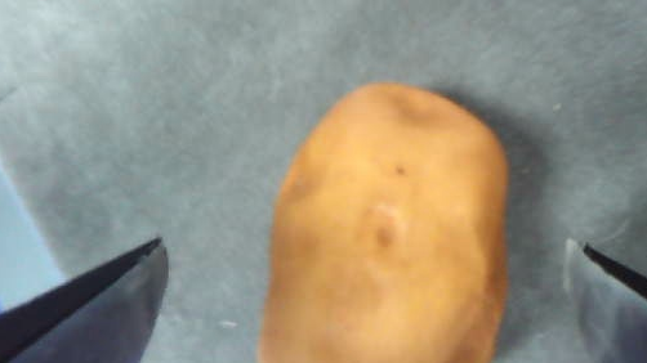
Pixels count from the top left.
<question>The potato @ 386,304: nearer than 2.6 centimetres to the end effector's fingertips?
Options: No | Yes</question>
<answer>Yes</answer>
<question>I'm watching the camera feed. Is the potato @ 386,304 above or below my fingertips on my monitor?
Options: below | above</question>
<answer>below</answer>
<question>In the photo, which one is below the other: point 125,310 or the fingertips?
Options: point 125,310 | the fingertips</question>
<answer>point 125,310</answer>
